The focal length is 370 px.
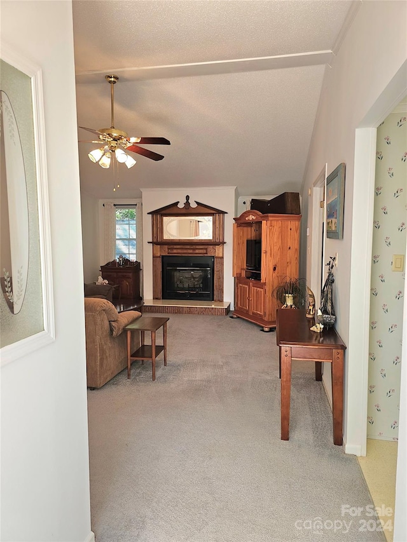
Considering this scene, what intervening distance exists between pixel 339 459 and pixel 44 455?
1881 mm

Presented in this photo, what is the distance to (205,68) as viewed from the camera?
3791 millimetres

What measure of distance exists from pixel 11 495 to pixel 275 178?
20.7 ft

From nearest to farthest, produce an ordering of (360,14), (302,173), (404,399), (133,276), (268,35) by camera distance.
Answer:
(404,399), (360,14), (268,35), (302,173), (133,276)

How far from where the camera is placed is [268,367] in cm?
407

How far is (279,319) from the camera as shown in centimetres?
334

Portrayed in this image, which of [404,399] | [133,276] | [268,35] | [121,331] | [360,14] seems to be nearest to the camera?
[404,399]

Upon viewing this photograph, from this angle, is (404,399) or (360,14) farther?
(360,14)

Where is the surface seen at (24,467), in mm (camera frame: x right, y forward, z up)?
(-594, 1218, -652)

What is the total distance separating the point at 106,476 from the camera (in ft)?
7.21

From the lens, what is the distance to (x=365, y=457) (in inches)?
95.0

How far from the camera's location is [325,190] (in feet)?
12.1

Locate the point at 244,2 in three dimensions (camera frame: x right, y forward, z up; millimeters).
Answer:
(283, 2535, 1857)

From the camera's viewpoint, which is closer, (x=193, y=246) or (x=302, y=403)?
(x=302, y=403)

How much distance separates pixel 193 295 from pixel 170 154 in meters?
2.79

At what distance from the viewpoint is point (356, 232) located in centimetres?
237

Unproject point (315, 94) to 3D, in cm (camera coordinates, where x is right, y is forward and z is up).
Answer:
(135, 441, 213)

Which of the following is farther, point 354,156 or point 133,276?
point 133,276

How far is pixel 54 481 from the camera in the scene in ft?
4.57

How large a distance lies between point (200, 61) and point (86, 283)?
16.7 ft

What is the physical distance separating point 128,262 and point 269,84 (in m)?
4.75

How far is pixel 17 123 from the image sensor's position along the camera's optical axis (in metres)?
1.18

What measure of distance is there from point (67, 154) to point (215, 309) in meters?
5.49
